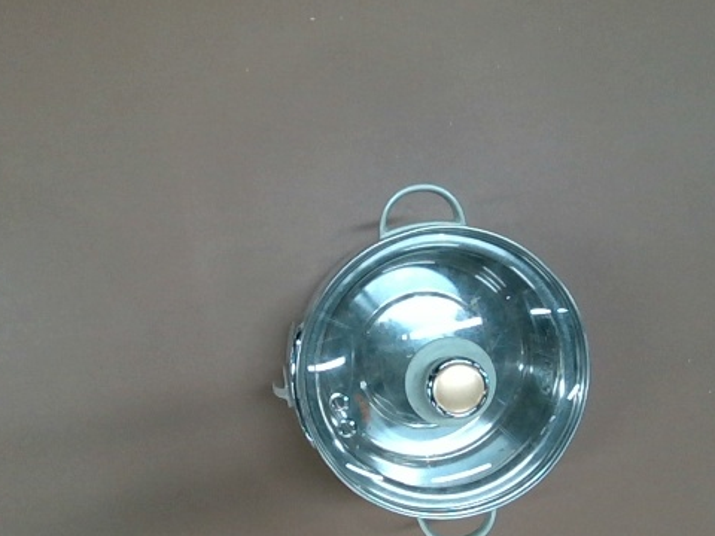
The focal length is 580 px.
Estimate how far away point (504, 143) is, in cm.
57.4
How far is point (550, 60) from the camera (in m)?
0.568
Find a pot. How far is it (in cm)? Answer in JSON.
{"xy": [440, 387], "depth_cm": 41.7}
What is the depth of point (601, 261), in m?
0.593
